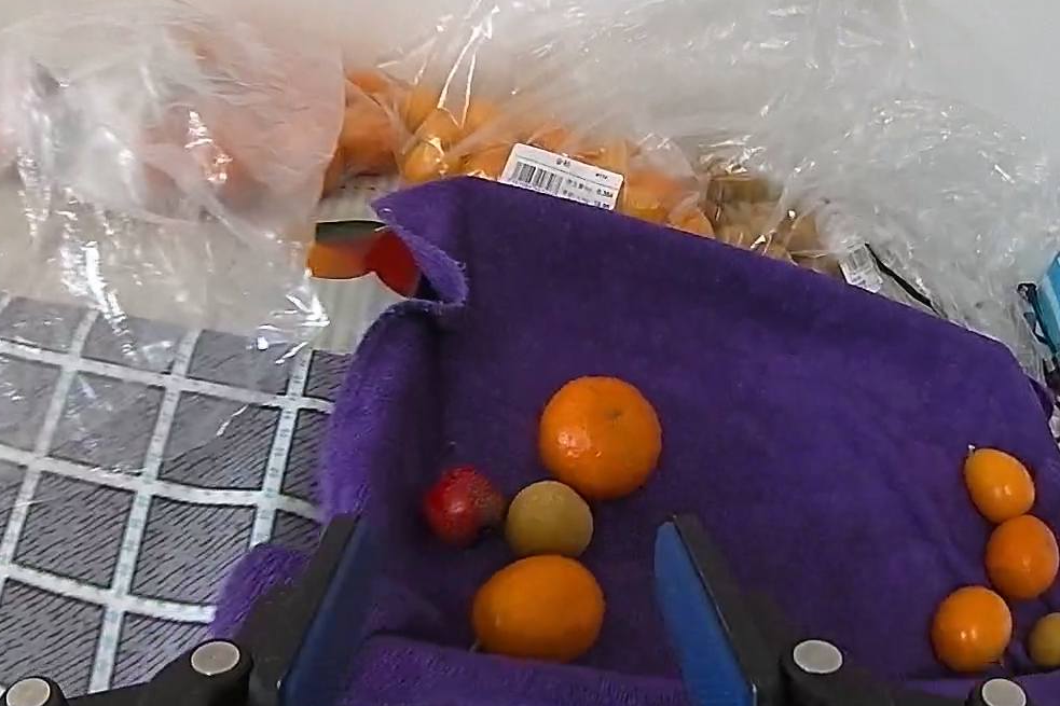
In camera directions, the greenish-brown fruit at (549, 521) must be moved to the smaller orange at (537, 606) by 0 cm to the left, 2 cm down and 3 cm back.
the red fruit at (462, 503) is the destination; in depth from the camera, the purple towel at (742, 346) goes closer
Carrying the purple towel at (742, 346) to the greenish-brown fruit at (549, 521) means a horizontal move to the left in the frame.
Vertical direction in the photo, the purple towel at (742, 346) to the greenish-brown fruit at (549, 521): down.
